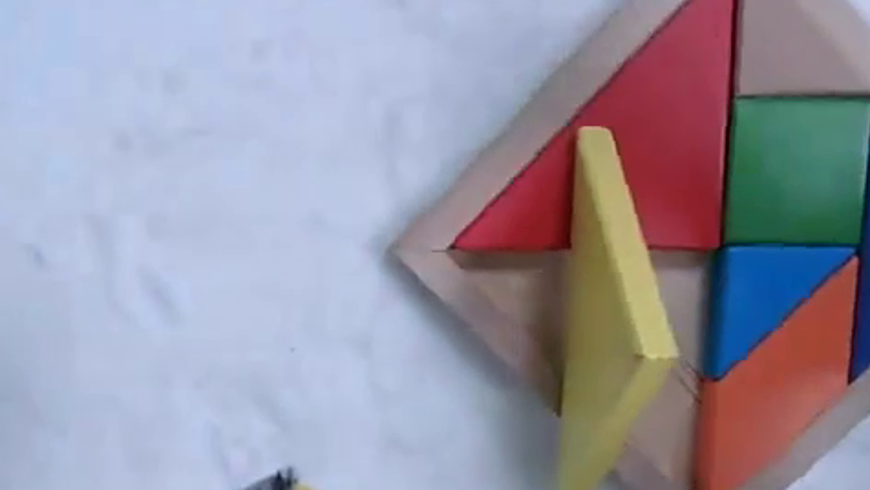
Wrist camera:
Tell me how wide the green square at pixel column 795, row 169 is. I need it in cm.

About 3.4 cm

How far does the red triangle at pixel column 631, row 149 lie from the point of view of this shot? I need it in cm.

About 20.5 cm

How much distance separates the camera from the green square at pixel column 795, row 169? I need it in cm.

About 20.3 cm

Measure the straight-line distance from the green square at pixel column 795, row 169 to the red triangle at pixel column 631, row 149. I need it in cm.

About 4.0 cm

